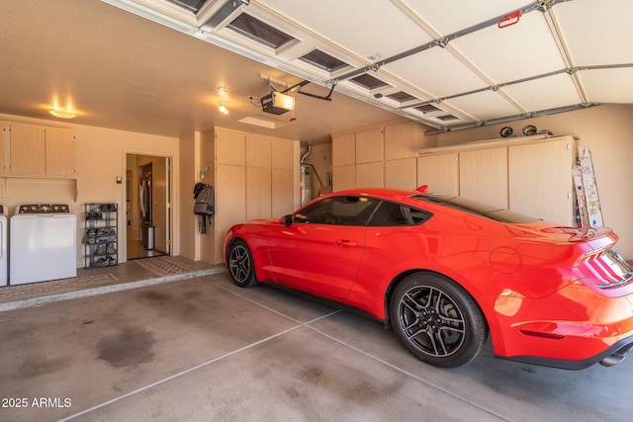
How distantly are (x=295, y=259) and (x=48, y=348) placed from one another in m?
2.29

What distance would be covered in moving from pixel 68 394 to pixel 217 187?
394 centimetres

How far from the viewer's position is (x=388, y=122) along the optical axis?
5.17 m

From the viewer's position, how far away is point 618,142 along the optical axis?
360 centimetres

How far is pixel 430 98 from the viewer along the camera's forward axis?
3.40 m

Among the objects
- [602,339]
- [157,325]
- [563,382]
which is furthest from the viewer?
[157,325]

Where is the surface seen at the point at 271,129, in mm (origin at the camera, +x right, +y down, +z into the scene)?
(-890, -1604, 5746)

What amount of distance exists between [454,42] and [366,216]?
1547 mm

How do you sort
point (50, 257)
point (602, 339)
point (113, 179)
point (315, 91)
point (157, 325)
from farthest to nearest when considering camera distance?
point (113, 179) → point (50, 257) → point (315, 91) → point (157, 325) → point (602, 339)

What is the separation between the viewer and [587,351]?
164cm

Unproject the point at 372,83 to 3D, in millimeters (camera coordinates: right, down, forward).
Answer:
(593, -1354, 3084)

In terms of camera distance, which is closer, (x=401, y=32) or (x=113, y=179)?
(x=401, y=32)

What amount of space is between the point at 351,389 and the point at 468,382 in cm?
83

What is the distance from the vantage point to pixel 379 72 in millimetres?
2691

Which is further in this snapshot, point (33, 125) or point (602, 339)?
point (33, 125)

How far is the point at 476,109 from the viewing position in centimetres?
381

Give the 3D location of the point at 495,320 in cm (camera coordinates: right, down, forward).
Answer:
(118, 73, 192)

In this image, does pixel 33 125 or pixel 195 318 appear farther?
pixel 33 125

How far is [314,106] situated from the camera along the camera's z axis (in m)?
4.24

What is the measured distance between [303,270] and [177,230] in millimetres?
4424

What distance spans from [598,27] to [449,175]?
2717 mm

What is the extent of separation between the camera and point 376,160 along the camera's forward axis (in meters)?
5.48

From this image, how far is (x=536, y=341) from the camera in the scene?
178 cm
